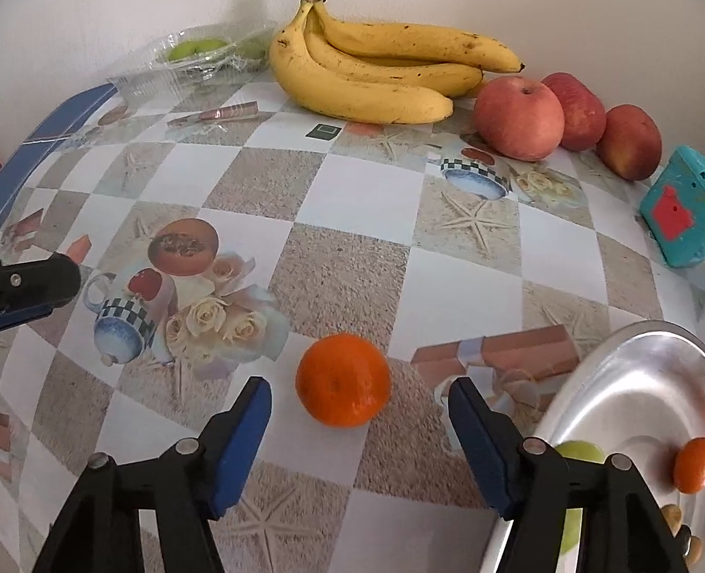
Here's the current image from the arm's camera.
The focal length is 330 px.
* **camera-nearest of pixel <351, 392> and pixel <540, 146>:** pixel <351, 392>
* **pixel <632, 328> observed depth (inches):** 4.5
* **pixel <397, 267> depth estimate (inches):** 6.5
